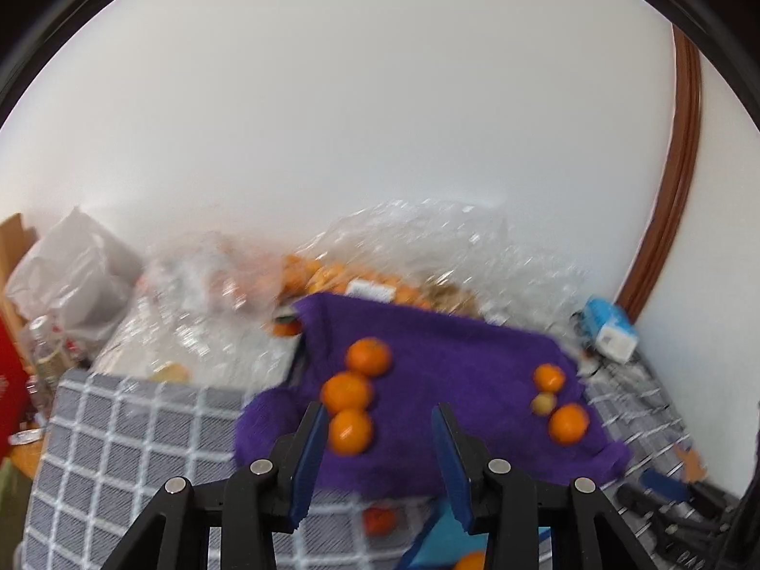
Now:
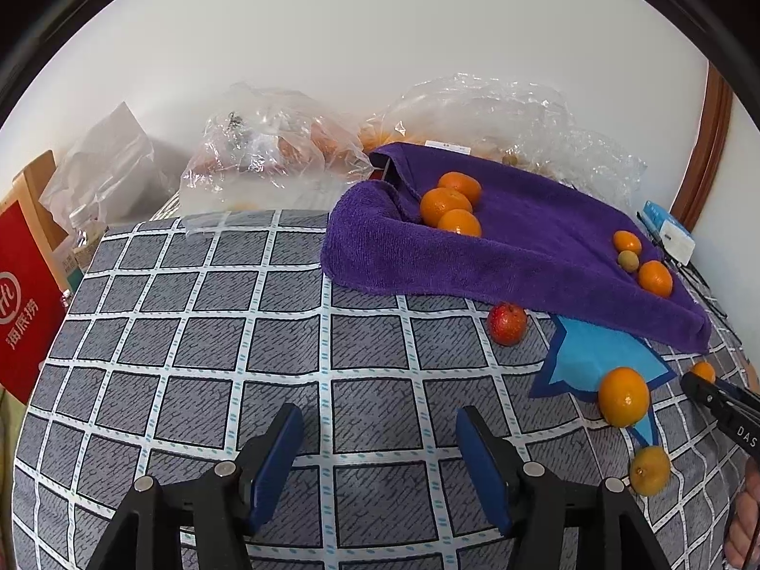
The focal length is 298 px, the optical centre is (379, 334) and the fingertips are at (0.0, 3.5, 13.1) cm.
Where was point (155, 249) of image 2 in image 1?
[107, 413]
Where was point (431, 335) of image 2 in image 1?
[314, 529]
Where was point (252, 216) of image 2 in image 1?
[181, 393]
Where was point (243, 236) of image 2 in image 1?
[174, 416]
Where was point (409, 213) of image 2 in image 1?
[310, 404]
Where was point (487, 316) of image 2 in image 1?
[363, 512]
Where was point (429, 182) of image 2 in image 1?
[343, 344]
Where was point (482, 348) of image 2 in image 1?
[354, 541]
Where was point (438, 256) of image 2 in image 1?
[323, 465]
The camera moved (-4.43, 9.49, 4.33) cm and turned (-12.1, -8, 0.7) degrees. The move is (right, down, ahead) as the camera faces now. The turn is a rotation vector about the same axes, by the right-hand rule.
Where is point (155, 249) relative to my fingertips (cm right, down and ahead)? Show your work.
Match in image 1: (107, 413)
Lens distortion: too large to triangulate
Estimated depth ≈ 17.0 cm
Right of the camera ≈ -16.7 cm
Down from the camera ≈ -6.3 cm
From the fingertips = (right, down, depth) - fingertips = (-16.7, -6.3, 17.0) - (0.0, 3.5, 13.1) = (-16.7, -9.8, 3.9) cm
Between the fingers? no
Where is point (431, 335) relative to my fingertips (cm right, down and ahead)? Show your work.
Match in image 1: (314, 529)
Lens distortion: too large to triangulate
Estimated depth ≈ 15.7 cm
Right of the camera = (x - centre x) × depth / focal length = (431 - 379) × 15.7 / 298 = 2.7 cm
Down from the camera = (y - centre y) × depth / focal length = (335 - 334) × 15.7 / 298 = 0.1 cm
From the fingertips = (right, down, depth) - fingertips = (2.7, 0.1, 15.7) - (0.0, 3.5, 13.1) = (2.7, -3.4, 2.6) cm
Between the fingers? no
